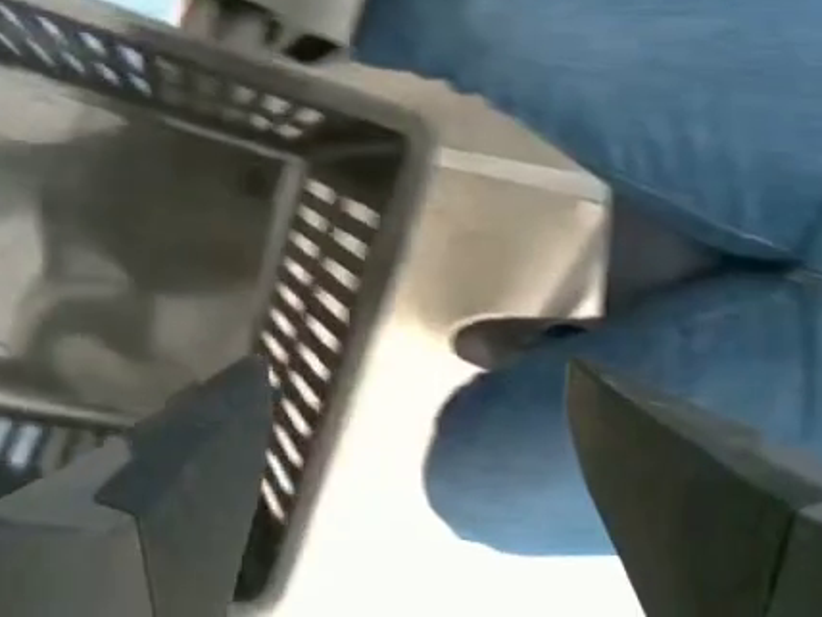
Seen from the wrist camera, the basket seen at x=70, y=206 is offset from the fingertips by 84 mm left.
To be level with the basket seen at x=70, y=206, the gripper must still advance 60 mm.
